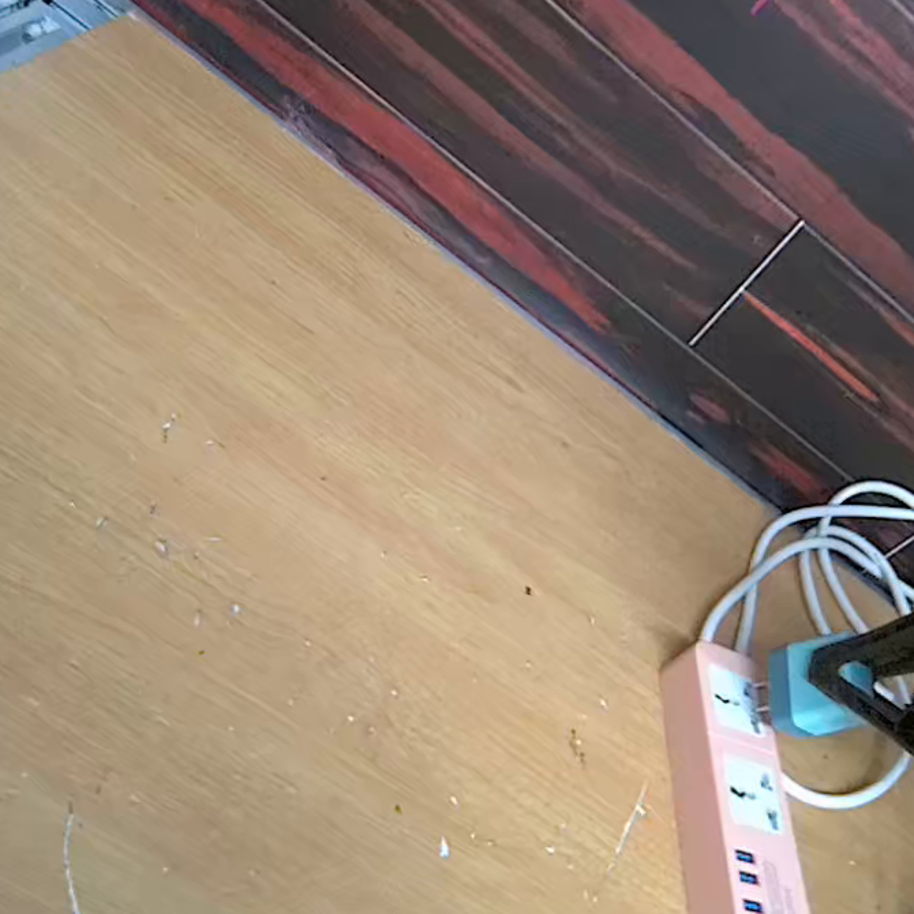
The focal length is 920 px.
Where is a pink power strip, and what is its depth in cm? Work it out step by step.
Location: (729, 804)
Opposite edges: (677, 826), (787, 807)
Size in pixels = √((787 - 677)² + (826 - 807)²) = 112 px
True size ≈ 5.7 cm
Depth = focal length · true size / size in pixels = 920 · 5.7 / 112 = 46.8 cm
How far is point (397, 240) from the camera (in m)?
0.588
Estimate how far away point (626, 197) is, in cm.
55.9
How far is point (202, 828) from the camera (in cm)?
33.0
